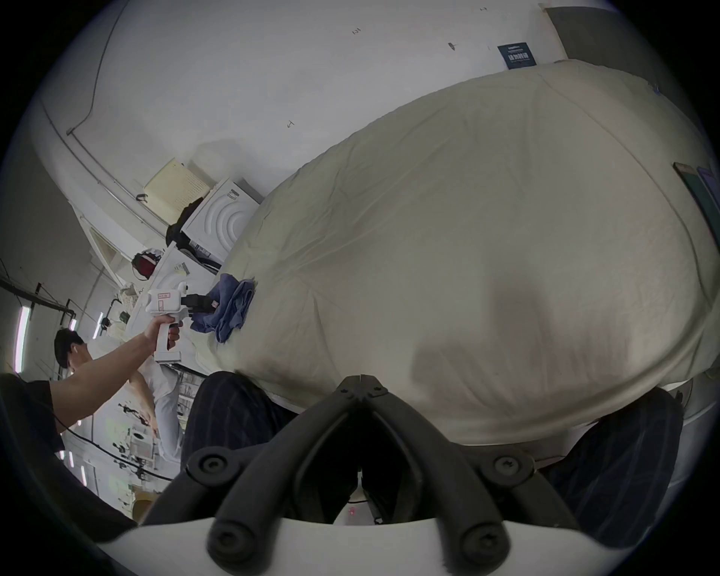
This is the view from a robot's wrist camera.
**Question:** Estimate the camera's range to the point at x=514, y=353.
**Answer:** It's 129 mm away.

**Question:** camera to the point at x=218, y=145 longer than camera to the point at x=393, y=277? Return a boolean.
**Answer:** true

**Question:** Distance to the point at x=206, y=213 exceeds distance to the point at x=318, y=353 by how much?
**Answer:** Looks like 812 mm.

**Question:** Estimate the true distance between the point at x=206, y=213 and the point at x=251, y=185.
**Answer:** Roughly 507 mm in a straight line.

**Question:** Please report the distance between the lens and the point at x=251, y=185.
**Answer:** Its depth is about 1422 mm.

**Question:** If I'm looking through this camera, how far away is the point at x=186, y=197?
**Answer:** 1145 mm.

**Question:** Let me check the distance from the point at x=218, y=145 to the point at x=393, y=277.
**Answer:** About 1721 mm.

